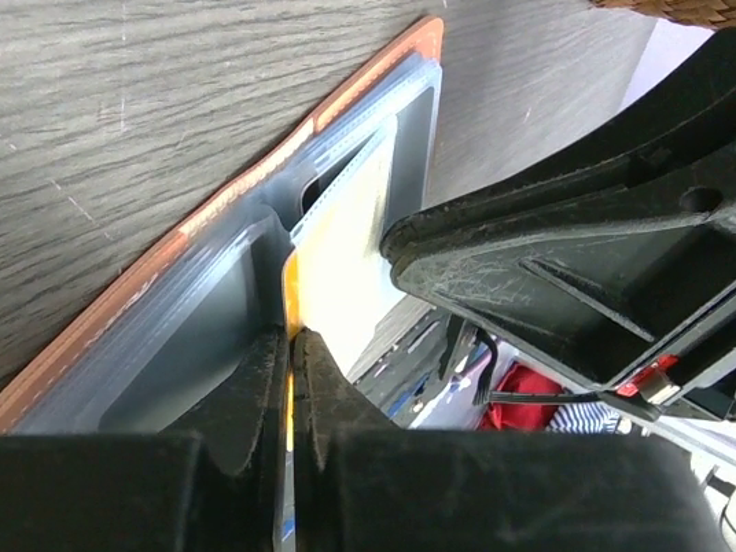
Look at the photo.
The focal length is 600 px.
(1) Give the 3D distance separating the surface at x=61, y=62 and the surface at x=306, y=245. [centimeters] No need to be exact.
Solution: 8
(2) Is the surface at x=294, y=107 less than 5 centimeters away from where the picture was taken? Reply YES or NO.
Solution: NO.
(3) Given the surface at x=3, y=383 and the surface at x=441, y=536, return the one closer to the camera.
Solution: surface at x=441, y=536
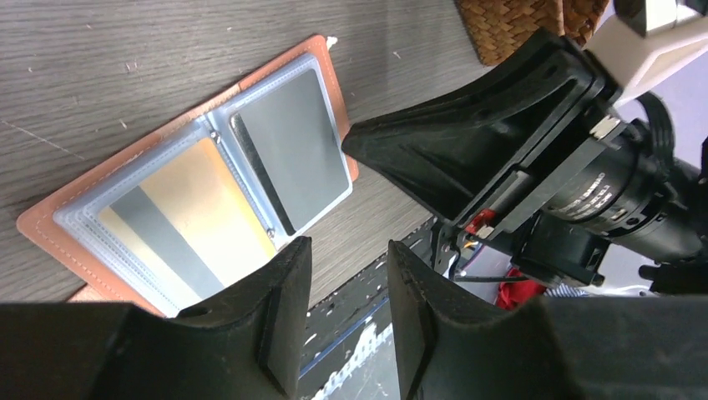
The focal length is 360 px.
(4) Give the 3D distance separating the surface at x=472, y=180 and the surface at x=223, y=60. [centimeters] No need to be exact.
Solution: 14
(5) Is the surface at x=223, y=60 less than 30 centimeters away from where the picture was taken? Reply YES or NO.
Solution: YES.
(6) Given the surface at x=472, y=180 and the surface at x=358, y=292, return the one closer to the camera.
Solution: surface at x=472, y=180
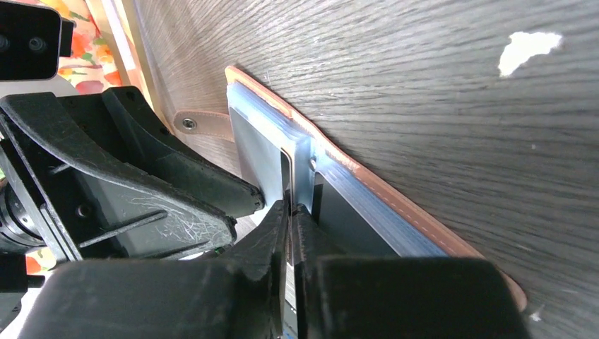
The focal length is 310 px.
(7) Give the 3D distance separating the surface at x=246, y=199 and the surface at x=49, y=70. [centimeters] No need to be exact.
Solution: 14
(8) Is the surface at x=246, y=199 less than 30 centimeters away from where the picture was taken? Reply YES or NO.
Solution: YES.
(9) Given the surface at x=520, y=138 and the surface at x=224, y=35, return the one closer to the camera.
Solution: surface at x=520, y=138
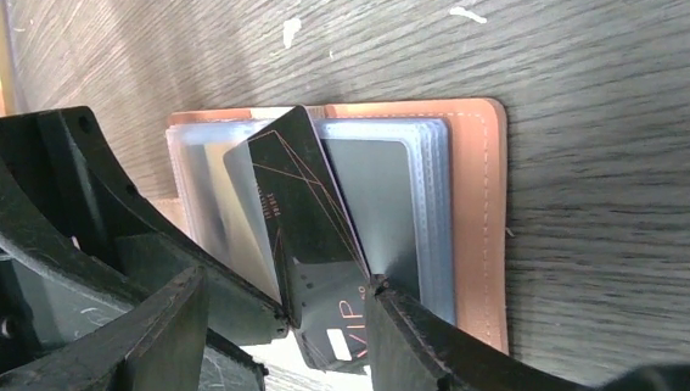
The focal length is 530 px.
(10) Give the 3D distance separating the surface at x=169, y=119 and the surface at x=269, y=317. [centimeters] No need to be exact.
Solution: 11
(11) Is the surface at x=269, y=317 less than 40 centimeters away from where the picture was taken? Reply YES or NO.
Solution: YES.
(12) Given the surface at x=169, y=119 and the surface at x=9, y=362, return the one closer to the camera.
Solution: surface at x=9, y=362
